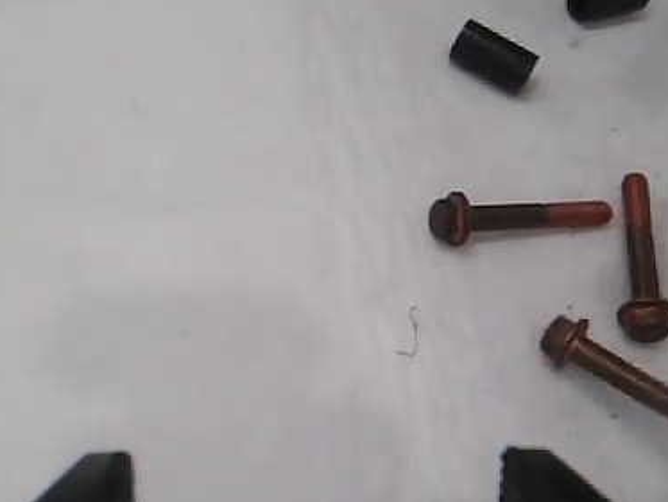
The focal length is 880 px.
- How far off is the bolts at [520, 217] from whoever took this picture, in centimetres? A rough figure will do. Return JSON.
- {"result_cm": 33}
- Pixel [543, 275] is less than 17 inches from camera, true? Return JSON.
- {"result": true}
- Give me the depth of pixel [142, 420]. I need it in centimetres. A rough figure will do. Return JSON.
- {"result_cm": 28}
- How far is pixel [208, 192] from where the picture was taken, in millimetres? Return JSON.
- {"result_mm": 325}
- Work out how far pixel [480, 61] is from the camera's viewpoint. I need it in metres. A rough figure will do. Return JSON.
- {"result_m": 0.37}
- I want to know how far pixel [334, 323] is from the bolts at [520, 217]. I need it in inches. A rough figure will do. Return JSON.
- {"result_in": 3}
